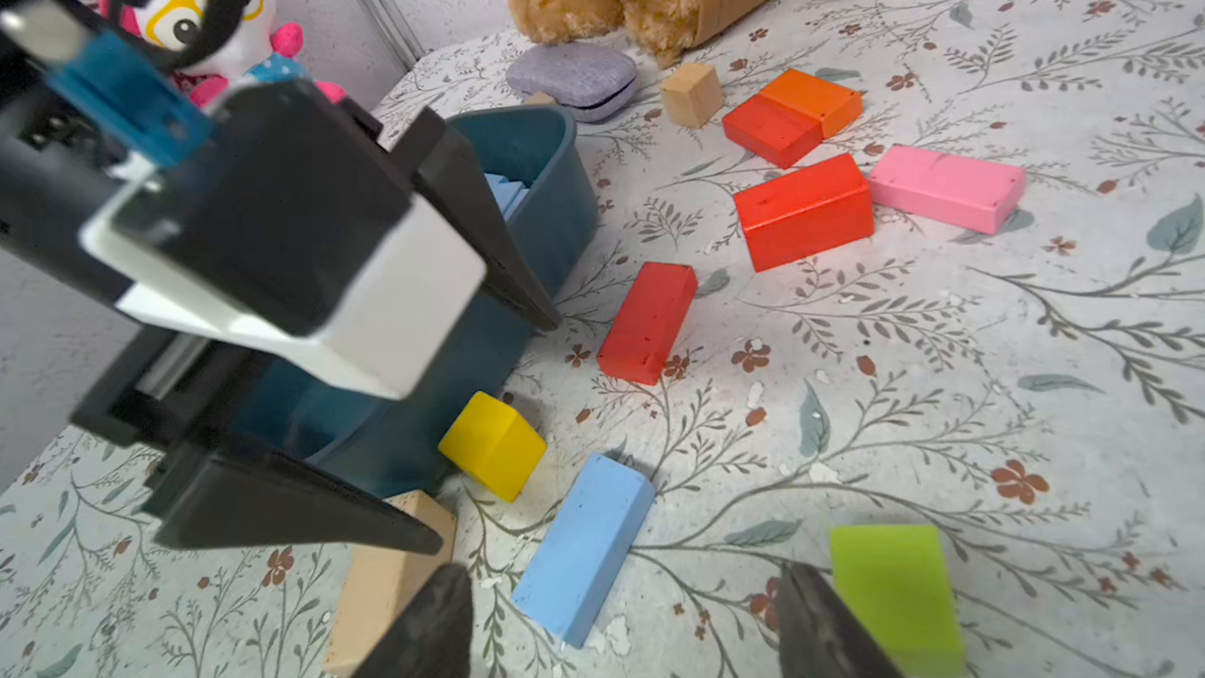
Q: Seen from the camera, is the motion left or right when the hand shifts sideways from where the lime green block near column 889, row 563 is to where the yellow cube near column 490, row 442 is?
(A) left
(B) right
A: (A) left
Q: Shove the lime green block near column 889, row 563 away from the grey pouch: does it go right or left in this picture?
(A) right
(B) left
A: (A) right
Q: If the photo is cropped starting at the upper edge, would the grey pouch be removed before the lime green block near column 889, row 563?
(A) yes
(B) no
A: (A) yes
